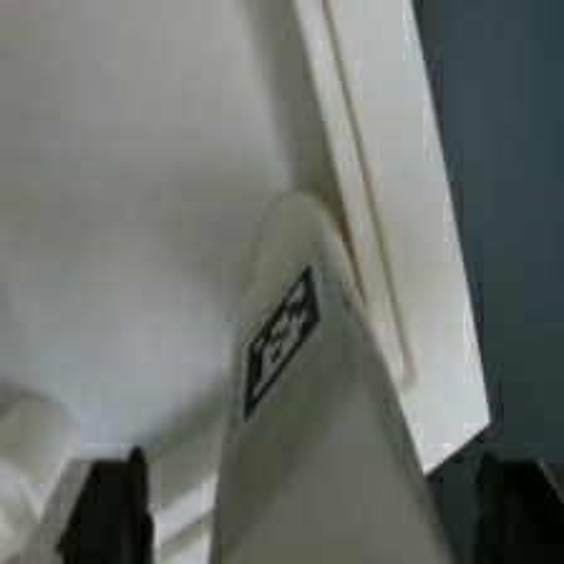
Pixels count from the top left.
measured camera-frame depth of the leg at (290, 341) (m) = 0.085
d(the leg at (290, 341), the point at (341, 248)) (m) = 0.042
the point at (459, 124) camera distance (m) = 0.143
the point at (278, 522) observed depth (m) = 0.061
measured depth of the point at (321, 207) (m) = 0.132
